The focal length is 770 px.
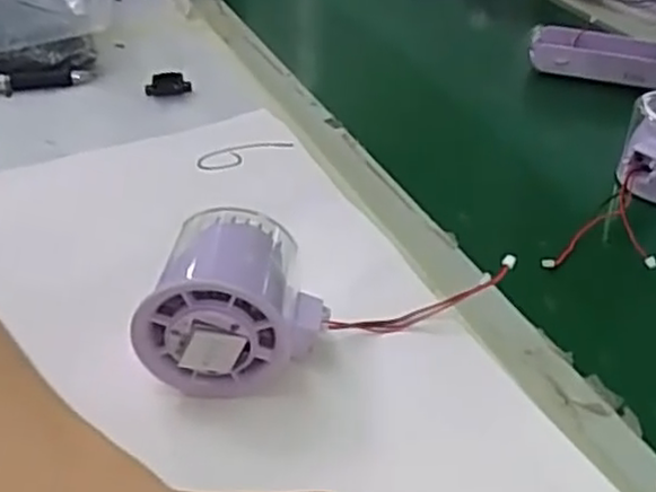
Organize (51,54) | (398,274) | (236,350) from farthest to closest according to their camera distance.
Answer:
(51,54), (398,274), (236,350)

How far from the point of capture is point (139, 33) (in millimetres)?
614

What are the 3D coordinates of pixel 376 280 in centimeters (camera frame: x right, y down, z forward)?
(2.4, 1.6, 38.1)

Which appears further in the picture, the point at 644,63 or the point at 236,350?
the point at 644,63

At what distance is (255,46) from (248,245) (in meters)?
0.332

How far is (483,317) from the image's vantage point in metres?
0.377

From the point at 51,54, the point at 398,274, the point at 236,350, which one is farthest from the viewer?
the point at 51,54

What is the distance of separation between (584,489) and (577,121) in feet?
1.336

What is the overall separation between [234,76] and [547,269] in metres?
0.274

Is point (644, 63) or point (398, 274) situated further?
point (644, 63)

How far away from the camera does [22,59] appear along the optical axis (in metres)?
0.550

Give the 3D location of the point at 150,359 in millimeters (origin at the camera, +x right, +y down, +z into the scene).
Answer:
(-67, 42, 315)

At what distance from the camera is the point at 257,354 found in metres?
0.313

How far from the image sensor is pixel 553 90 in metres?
0.611

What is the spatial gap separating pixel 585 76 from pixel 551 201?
0.479ft

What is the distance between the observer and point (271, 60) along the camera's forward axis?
1.935 feet

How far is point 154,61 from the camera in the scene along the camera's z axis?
22.59 inches

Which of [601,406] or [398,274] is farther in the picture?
[398,274]

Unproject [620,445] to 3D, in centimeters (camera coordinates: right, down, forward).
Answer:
(11.9, 8.1, 31.1)

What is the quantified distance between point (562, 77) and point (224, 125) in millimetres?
278

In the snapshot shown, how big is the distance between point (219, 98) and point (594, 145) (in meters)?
0.315

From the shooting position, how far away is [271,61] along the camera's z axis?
0.590 metres

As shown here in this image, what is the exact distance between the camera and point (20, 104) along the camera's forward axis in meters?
0.538
